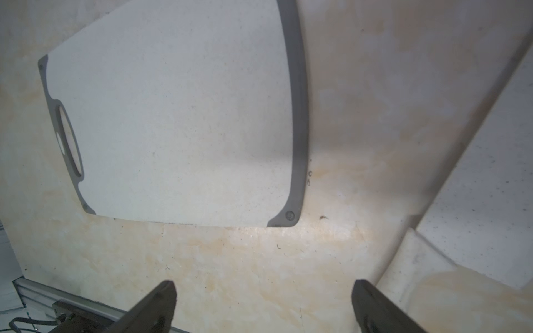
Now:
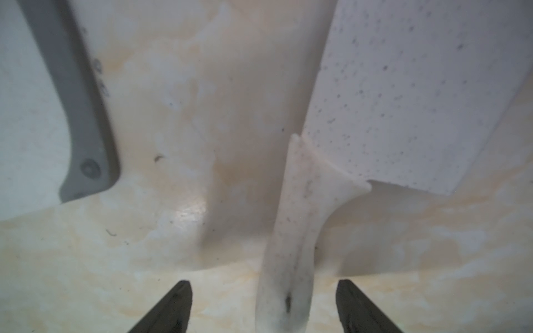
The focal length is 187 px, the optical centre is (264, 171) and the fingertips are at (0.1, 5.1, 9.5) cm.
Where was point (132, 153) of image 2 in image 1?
[309, 212]
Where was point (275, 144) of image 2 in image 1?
[395, 227]
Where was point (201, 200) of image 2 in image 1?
[338, 244]
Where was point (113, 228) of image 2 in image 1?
[281, 245]
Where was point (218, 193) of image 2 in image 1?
[350, 243]
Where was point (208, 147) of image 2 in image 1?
[353, 219]
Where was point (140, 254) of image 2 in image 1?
[289, 263]
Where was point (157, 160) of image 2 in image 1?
[321, 218]
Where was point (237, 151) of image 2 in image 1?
[370, 225]
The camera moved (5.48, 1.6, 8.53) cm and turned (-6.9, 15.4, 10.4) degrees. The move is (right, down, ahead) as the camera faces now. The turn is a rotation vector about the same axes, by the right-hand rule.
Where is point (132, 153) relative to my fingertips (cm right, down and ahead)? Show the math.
In image 1: (309, 212)
Lens distortion: small
Without the rotation = (309, 212) rotated by (6.9, -15.4, -10.4) degrees = (262, 184)
Disparity in x = 262 - 132 = 130 px
Pixels from centre = 262 - 264 = -2 px
Depth = (focal length * move right - pixels from centre * move ahead) / disparity = (187 * 5.48 - (-2) * 8.53) / 130 = (1024.76 - (-17.06)) / 130 = 1041.82 / 130 = 8.0 cm
Right of the camera = (x - centre x) * depth / focal length = (132 - 264) * 8.0 / 187 = -5.6 cm
Down from the camera = (y - centre y) * depth / focal length = (153 - 171) * 8.0 / 187 = -0.8 cm
From the fingertips = (right, down, depth) - fingertips = (-5.6, -0.8, 8.0) - (0.1, 5.1, 9.5) = (-5.7, -5.9, -1.5) cm
Would closing now pinch that exact spot? no
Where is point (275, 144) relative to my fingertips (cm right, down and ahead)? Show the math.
In image 1: (395, 227)
Lens distortion: small
Without the rotation = (395, 227) rotated by (6.9, -15.4, -10.4) degrees = (334, 181)
Disparity in x = 334 - 275 = 59 px
Pixels from centre = 334 - 264 = 70 px
Depth = (focal length * move right - pixels from centre * move ahead) / disparity = (187 * 5.48 - 70 * 8.53) / 59 = (1024.76 - 597.1) / 59 = 427.66 / 59 = 7.2 cm
Right of the camera = (x - centre x) * depth / focal length = (275 - 264) * 7.2 / 187 = 0.4 cm
Down from the camera = (y - centre y) * depth / focal length = (144 - 171) * 7.2 / 187 = -1.0 cm
From the fingertips = (right, down, depth) - fingertips = (0.4, -1.0, 7.2) - (0.1, 5.1, 9.5) = (0.3, -6.1, -2.3) cm
Would closing now pinch that exact spot? no
